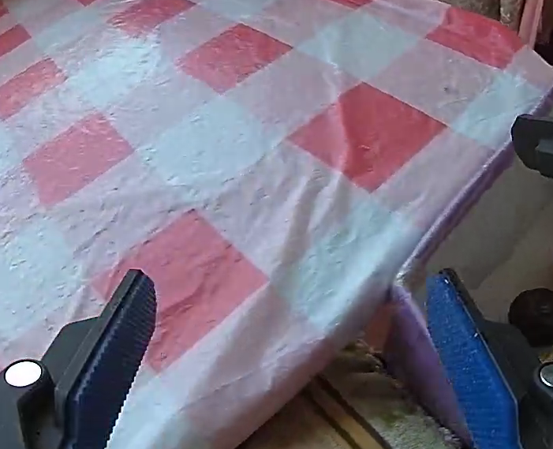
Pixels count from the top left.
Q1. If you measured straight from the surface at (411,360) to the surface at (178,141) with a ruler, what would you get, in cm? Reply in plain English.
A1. The estimated distance from the surface at (178,141) to the surface at (411,360) is 15.4 cm.

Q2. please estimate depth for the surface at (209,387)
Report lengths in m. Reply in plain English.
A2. The surface at (209,387) sits 0.163 m from the camera.

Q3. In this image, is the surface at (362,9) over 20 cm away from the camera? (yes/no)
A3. Yes.

